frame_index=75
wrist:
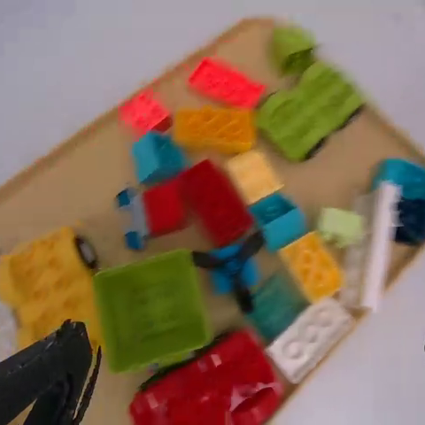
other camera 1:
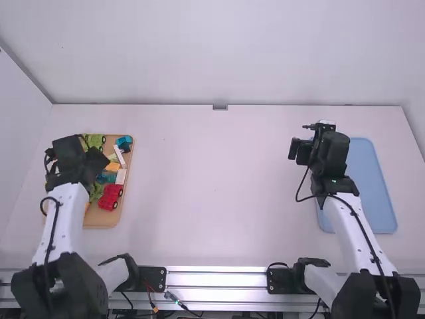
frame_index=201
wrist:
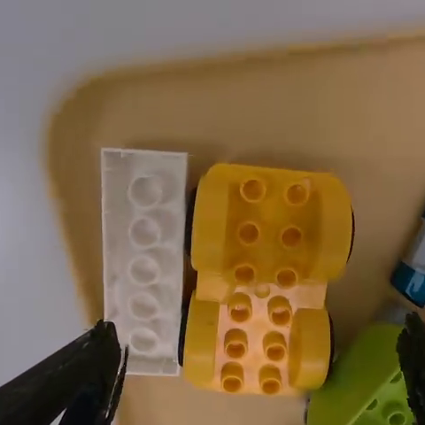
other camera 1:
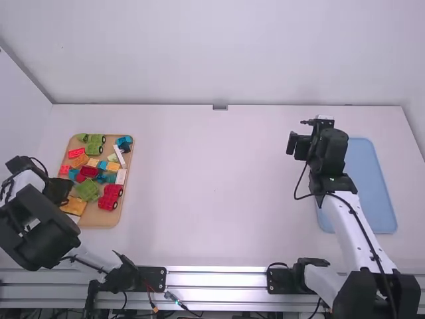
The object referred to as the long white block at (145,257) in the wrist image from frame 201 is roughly 0.09m long.
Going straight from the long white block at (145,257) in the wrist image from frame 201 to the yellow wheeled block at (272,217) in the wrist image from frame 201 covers 0.05m.
